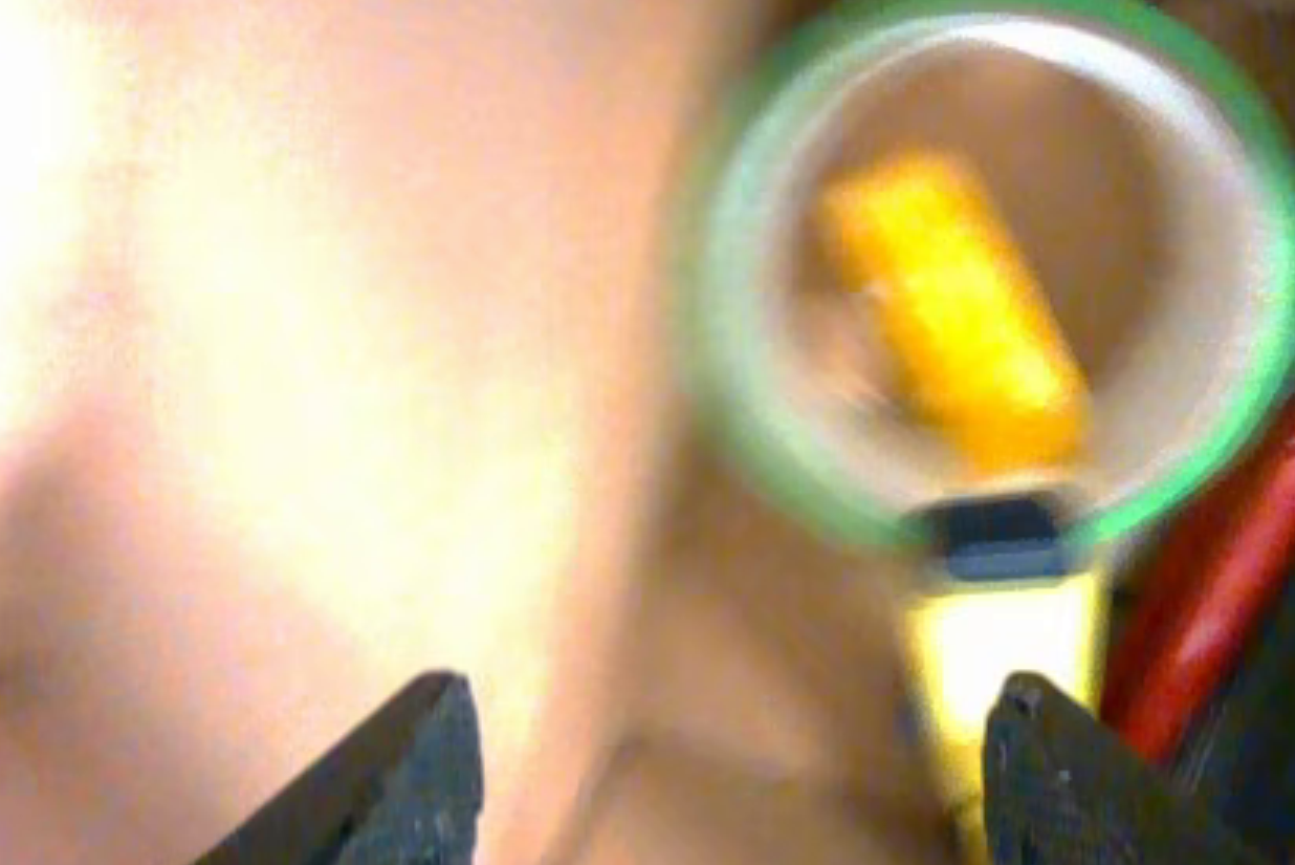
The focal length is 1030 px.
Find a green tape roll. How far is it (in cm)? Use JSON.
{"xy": [781, 108], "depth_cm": 15.8}
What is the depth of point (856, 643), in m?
0.224
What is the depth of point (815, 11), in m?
0.190
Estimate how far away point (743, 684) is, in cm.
23.1
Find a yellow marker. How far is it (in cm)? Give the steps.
Location: (919, 243)
Edge pixels: (877, 167), (1042, 468)
Size in the image = √((1042 - 877)² + (468 - 167)²) = 343 px
Physical size ≈ 5.5 cm
Distance = focal length · physical size / size in the image = 1030 · 5.5 / 343 = 16.5 cm
